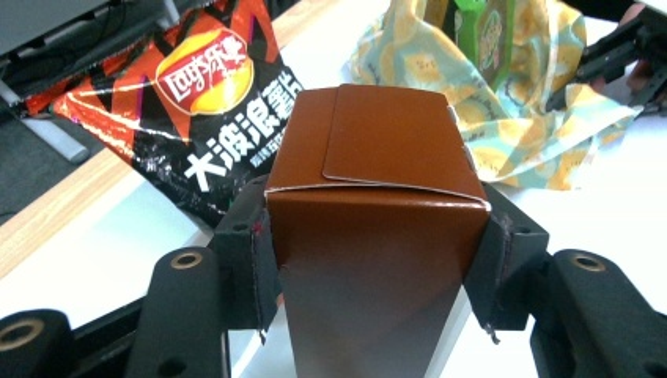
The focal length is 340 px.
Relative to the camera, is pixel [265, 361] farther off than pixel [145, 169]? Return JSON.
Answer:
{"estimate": true}
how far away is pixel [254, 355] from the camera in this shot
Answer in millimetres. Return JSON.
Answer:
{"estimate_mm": 251}
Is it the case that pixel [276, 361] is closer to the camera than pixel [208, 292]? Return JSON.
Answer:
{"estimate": false}
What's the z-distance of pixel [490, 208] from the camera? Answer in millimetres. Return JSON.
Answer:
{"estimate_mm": 80}
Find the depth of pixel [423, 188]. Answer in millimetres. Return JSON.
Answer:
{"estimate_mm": 81}
